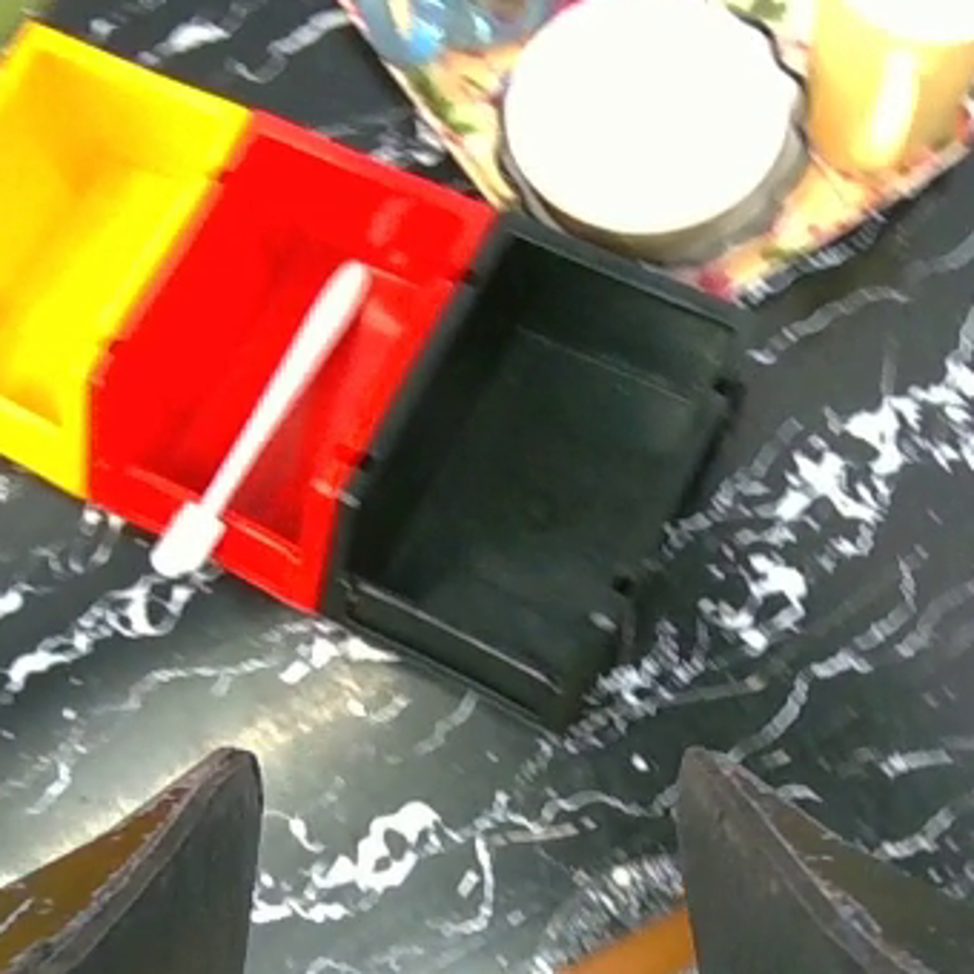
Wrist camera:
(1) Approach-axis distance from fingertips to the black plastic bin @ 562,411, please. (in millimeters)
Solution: Still 334mm.
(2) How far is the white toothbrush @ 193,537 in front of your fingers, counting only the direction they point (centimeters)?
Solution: That'd be 25.2cm.
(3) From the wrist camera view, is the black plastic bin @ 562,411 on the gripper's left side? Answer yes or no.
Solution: No.
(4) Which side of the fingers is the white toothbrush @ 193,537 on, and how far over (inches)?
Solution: Close to 4.7in to the left.
